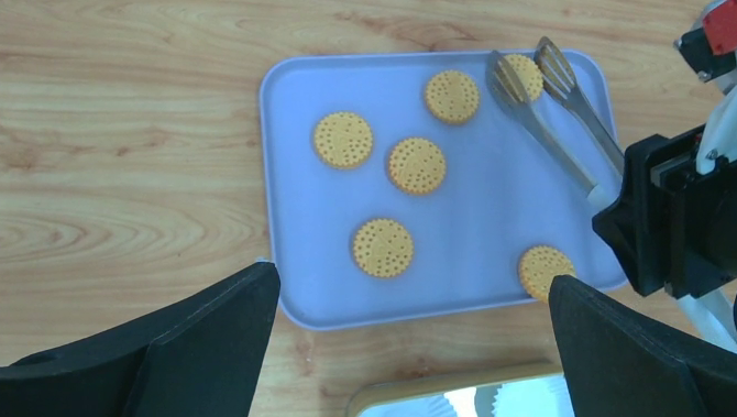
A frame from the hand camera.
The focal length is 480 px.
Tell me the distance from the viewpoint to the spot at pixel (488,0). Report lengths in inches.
Approximately 17.4 in
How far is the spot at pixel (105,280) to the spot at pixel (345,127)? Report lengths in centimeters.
Approximately 21.4 cm
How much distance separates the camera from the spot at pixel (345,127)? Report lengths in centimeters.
Approximately 39.5 cm
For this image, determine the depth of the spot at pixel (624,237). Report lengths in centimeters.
Approximately 28.3 cm
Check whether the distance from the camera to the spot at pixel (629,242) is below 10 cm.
Nope
